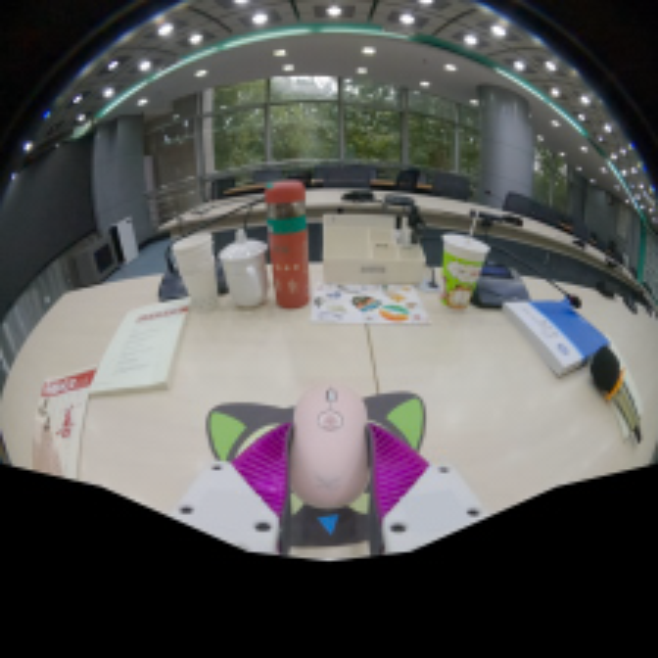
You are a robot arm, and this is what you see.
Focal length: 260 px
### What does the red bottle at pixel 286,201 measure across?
5.8 cm

